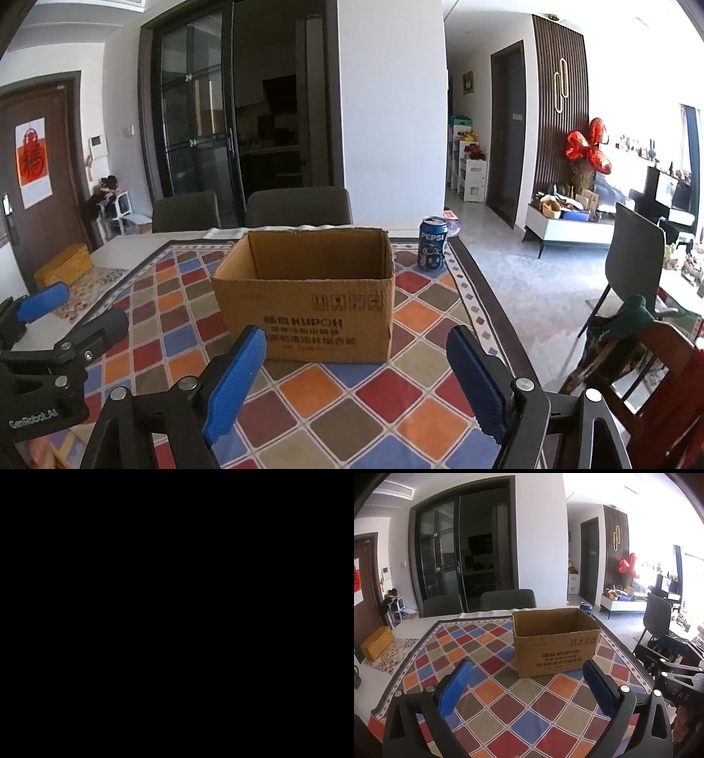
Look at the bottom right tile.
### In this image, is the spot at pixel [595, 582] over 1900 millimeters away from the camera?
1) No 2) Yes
2

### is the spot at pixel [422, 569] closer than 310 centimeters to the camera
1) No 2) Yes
2

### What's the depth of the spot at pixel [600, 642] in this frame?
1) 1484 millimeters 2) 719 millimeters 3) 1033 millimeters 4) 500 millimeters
4

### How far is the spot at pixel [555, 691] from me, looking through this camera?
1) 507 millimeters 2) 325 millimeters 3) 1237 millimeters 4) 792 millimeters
2

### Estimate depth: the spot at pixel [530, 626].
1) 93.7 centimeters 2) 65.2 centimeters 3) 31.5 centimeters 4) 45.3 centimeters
4

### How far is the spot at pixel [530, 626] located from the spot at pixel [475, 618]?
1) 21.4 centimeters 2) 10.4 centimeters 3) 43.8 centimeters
3

